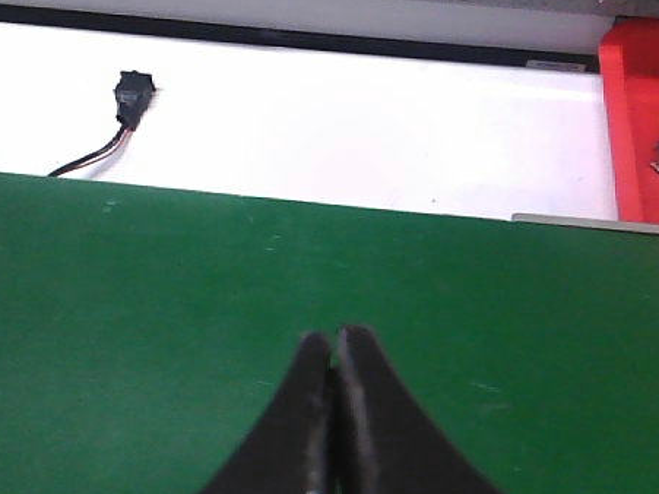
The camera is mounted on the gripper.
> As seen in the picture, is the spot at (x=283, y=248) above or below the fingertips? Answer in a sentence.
In the picture, the spot at (x=283, y=248) is above the fingertips.
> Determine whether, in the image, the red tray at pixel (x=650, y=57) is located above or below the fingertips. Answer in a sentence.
The red tray at pixel (x=650, y=57) appears above the fingertips in the image.
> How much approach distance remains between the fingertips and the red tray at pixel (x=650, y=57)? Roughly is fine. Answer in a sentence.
For the fingertips to be even with the red tray at pixel (x=650, y=57), the arm must advance 36 centimetres.
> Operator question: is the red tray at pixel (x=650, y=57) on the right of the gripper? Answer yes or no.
Yes.
